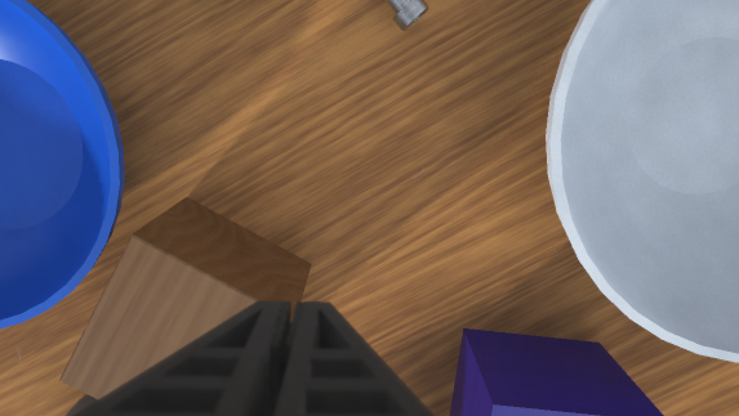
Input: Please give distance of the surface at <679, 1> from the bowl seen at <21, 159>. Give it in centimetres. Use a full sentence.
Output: The segment joining the surface at <679, 1> and the bowl seen at <21, 159> has a length of 24.5 cm.
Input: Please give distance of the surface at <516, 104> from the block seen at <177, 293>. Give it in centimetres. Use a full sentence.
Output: The segment joining the surface at <516, 104> and the block seen at <177, 293> has a length of 13.7 cm.
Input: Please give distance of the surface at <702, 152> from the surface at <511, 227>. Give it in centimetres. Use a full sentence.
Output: The segment joining the surface at <702, 152> and the surface at <511, 227> has a length of 7.5 cm.
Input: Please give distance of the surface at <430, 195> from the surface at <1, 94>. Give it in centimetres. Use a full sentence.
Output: The segment joining the surface at <430, 195> and the surface at <1, 94> has a length of 16.4 cm.
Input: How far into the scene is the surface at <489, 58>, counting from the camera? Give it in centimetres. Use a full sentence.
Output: Seen from the camera, the surface at <489, 58> lies at a depth of 21.3 cm.
